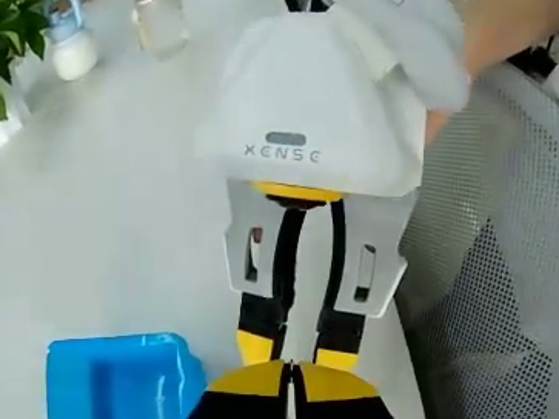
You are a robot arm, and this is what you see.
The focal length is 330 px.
> From the camera's viewpoint, is the spot at pixel column 120, row 122 closer in than the spot at pixel column 291, row 20?
no
> Can you tell how far the spot at pixel column 56, row 51 is from the camera? [cm] Leave out the unit.
48.9
> I want to know how far the spot at pixel column 476, row 230 is from the camera. [cm] Leave out the unit.
21.8
> Now find how far the spot at pixel column 291, row 20 is from the spot at pixel column 307, row 28. [cm] Leave out the unit.
0.6
